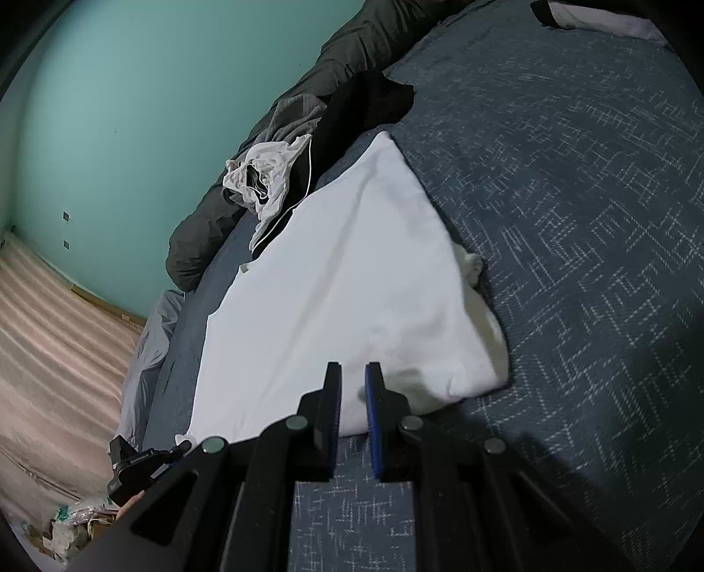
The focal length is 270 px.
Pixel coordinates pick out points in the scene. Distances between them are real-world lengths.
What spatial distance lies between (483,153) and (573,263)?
4.91 inches

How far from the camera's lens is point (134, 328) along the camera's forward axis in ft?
5.091

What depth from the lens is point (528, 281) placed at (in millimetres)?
108

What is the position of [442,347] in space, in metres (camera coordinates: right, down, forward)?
(0.041, 0.021, 0.122)

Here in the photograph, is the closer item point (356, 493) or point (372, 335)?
point (356, 493)

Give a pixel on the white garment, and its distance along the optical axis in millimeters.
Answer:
(343, 282), 225 millimeters

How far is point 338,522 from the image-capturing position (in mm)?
117

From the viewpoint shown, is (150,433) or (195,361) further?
(150,433)

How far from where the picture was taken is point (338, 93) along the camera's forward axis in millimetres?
377

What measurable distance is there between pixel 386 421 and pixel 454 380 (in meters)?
0.044

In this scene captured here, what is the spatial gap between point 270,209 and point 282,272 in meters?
0.208

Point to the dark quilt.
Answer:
(335, 49)

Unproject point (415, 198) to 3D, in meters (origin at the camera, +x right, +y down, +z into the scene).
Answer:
(0.048, -0.083, 0.204)

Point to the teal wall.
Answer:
(132, 110)

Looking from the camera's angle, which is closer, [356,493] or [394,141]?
[356,493]

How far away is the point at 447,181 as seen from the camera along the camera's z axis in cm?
18.8

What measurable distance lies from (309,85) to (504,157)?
873mm

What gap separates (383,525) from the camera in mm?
99

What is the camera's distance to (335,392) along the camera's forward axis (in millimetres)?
99

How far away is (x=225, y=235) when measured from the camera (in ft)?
3.280
